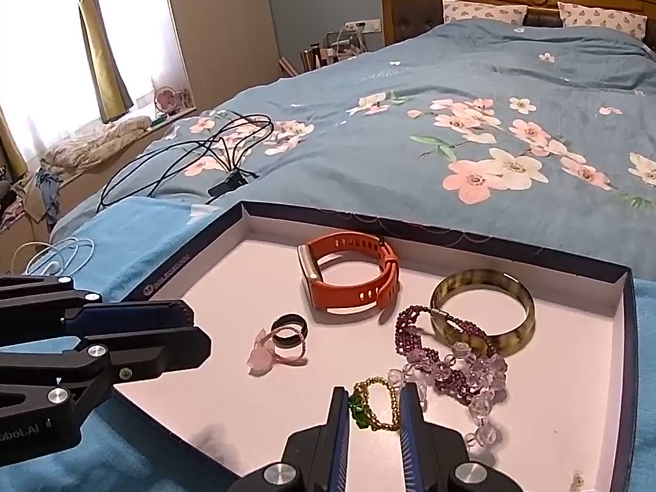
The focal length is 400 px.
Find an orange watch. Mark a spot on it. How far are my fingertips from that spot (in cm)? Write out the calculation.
Where the fingertips would meet: at (374, 411), depth ≈ 12.9 cm
Orange watch: at (381, 289), depth ≈ 23.3 cm
Forward = object depth - fingertip depth = 23.3 - 12.9 = 10.4 cm
Right of the fingertips ≈ 0.5 cm
Down from the fingertips ≈ -4.3 cm
Distance = √(forward² + right² + down²) = √(10.4² + 0.5² + (-4.3)²) = 11.3 cm
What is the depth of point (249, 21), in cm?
215.5
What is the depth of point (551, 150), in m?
0.584
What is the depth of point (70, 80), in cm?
159.9
